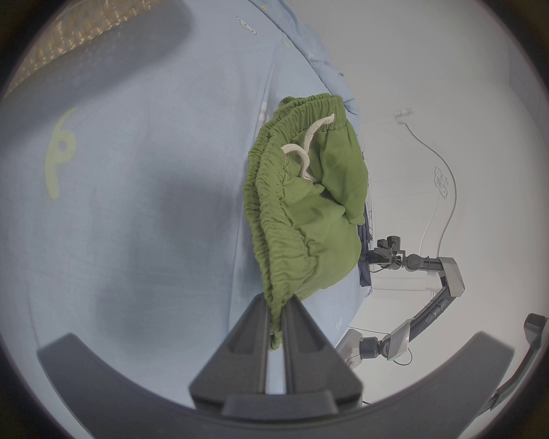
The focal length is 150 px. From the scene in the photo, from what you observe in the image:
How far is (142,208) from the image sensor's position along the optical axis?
0.068m

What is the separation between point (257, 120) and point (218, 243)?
0.447 ft

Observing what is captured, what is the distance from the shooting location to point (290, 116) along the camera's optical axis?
11.7 centimetres

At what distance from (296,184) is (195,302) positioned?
0.128 m

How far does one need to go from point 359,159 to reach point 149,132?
0.193 metres

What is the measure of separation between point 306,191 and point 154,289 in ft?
0.482

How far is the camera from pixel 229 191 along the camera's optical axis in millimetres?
116

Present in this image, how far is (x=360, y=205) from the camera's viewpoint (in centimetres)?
18.4

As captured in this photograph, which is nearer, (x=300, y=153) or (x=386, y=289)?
(x=300, y=153)

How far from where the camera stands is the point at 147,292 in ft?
0.208

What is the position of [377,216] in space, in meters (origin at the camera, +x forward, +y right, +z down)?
(0.883, 0.691, -0.018)

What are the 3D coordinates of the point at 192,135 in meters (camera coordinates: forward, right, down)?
(0.092, -0.062, -0.062)

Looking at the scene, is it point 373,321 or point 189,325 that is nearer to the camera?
point 189,325

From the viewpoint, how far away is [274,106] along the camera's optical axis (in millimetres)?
174

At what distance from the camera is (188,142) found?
0.296 feet

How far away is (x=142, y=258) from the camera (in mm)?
65

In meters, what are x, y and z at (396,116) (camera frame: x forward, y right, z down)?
(0.878, 1.032, -0.880)

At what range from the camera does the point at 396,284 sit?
0.705 meters

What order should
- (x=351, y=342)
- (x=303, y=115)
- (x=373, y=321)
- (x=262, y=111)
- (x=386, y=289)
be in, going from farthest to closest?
(x=386, y=289) > (x=373, y=321) > (x=351, y=342) > (x=262, y=111) > (x=303, y=115)

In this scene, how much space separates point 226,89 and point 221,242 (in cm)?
14.9

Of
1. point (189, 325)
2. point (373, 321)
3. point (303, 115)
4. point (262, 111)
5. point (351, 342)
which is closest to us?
point (189, 325)

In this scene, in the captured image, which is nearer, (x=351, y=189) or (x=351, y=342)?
(x=351, y=189)

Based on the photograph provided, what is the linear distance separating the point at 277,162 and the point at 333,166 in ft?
0.226
